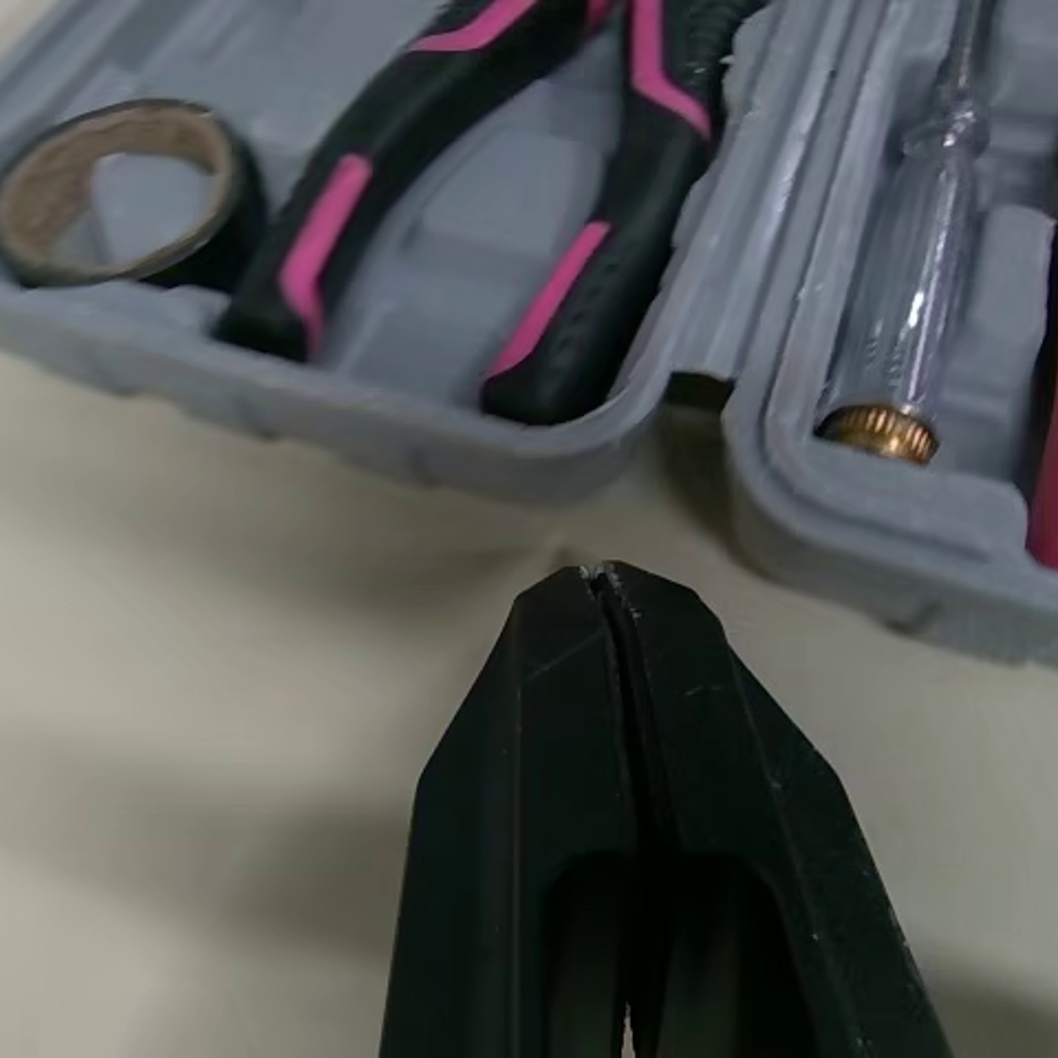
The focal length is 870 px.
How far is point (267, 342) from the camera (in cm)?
11.8
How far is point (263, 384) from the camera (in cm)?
11.4
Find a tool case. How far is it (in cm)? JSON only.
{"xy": [922, 549], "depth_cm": 9.2}
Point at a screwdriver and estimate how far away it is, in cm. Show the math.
Pixel: (902, 309)
Edges: (878, 215), (975, 237)
Apparent size = sqrt((975 - 878)^2 + (237 - 215)^2) = 99 px
True size ≈ 1.4 cm
Distance from the camera = focal length * true size / apparent size = 870 * 1.4 / 99 = 12.3 cm
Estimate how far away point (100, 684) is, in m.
0.11
